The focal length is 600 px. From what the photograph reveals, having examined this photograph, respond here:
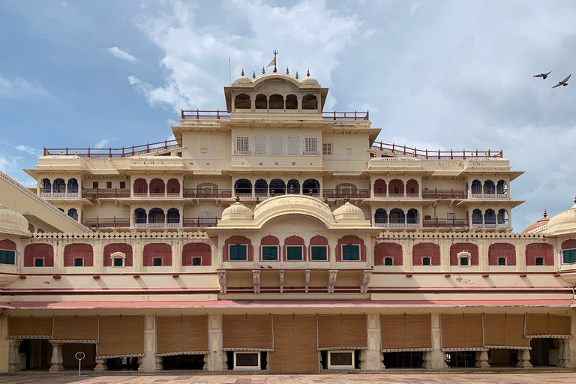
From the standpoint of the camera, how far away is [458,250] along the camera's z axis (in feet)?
115

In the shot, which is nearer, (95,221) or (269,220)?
(269,220)

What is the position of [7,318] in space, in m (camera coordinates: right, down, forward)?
(-15.04, 6.77, 32.06)

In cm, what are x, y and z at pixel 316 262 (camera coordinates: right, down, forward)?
(156, 392, 3312)

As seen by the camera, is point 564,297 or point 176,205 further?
point 176,205

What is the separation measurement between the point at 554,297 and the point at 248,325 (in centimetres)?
1759

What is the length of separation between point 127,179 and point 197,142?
6.71 metres

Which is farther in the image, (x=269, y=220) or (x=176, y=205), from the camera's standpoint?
(x=176, y=205)

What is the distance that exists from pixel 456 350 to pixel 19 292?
24.2 meters

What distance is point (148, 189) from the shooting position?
159 ft

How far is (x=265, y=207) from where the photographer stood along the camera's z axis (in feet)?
111

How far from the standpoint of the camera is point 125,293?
109 feet

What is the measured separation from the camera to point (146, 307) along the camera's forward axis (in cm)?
3106

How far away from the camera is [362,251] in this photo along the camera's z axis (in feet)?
109

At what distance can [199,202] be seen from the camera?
4966 cm

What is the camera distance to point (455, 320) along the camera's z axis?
3319 cm

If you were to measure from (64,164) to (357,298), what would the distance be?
28728mm

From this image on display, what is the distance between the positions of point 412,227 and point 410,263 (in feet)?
50.4

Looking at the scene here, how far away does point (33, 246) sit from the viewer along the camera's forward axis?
33406mm

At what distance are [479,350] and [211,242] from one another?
1606cm

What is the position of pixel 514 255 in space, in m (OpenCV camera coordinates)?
(13.28, 3.71, 35.03)
